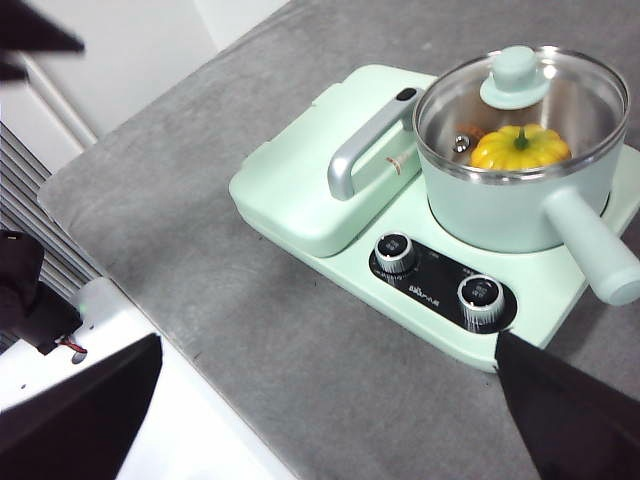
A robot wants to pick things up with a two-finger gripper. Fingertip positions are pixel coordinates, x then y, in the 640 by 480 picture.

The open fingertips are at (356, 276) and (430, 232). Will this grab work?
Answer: No

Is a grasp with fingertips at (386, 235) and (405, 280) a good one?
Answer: Yes

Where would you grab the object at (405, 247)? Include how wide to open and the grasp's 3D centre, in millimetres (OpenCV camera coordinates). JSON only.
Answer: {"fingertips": [[377, 232], [417, 284]], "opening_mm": 71, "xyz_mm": [61, 16, 404]}

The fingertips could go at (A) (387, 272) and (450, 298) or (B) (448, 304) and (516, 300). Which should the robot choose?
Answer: B

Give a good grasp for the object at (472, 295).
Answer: [[445, 302], [519, 302]]

